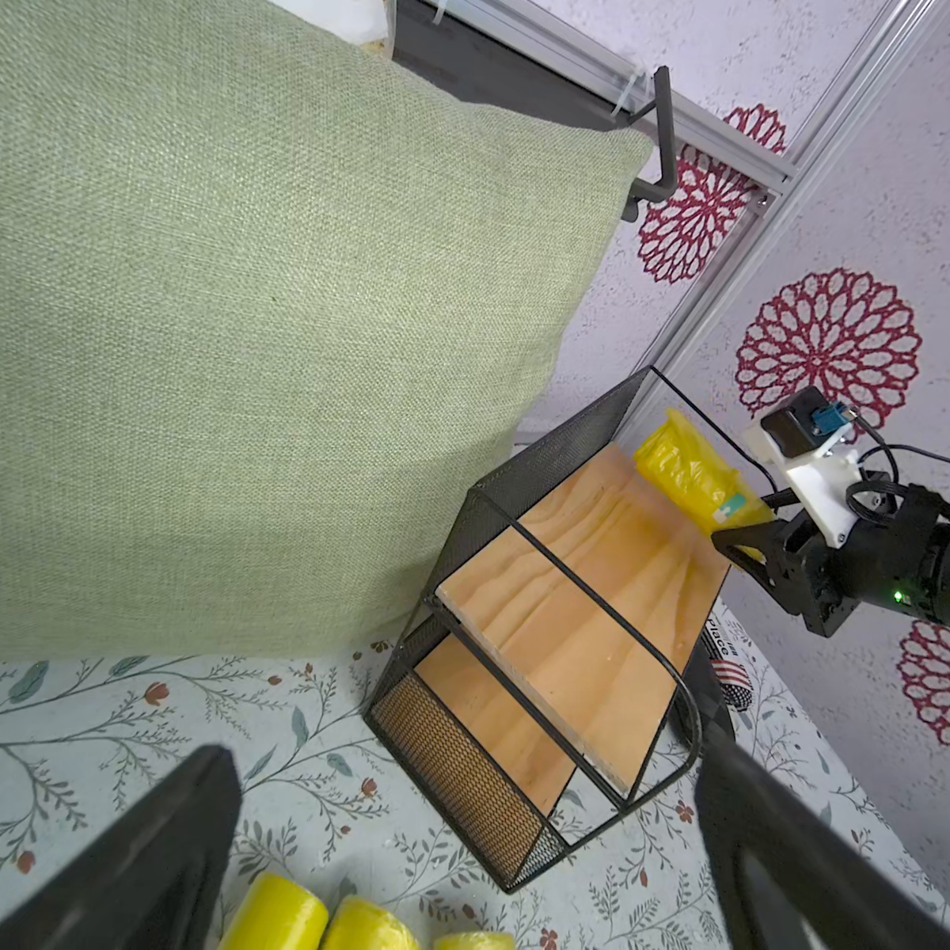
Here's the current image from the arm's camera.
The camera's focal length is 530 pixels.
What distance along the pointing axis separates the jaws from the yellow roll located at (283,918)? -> 9.6 centimeters
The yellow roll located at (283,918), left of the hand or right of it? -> left
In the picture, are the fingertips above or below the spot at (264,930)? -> above
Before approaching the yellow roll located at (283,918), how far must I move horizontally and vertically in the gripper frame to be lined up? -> left by 10.9 centimeters and down by 25.3 centimeters
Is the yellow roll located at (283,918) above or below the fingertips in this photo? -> below
